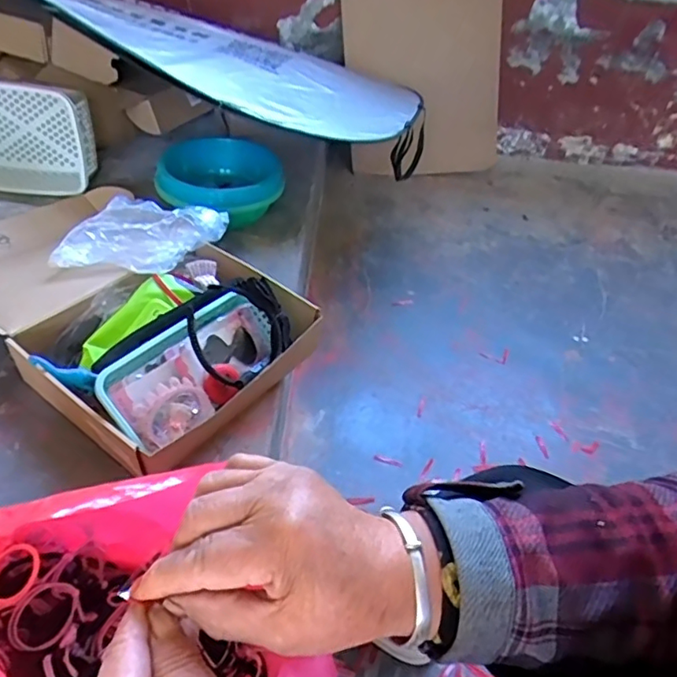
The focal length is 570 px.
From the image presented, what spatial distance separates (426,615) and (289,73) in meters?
1.25

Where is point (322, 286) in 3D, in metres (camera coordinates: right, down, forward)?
(-0.037, -0.120, 1.318)

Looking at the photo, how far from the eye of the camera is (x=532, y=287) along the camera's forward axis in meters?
1.37

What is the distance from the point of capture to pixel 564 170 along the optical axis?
1.89 metres

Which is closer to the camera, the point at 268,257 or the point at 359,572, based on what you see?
the point at 359,572

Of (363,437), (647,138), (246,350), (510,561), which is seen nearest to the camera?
(510,561)

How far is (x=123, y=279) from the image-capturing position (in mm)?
840

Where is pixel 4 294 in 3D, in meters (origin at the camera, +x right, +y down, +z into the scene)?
(-0.480, -0.064, 0.815)

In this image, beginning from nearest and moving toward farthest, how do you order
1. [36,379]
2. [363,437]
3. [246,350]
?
1. [36,379]
2. [246,350]
3. [363,437]

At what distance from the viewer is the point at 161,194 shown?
3.526 ft

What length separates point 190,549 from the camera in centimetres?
24.9

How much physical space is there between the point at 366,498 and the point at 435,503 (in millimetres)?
644

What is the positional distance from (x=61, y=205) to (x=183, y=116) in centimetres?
38.6

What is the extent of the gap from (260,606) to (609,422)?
1010mm

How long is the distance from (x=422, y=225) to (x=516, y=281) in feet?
1.14

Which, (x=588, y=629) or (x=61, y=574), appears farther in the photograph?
(x=61, y=574)

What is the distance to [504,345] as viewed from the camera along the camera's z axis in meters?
1.21

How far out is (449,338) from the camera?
1.21 metres

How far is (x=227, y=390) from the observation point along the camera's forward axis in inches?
29.05

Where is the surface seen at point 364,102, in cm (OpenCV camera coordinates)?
(6.0, -53.7, 129.2)

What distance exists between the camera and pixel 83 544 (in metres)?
0.51

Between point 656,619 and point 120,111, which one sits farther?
point 120,111

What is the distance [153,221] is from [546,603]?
793mm
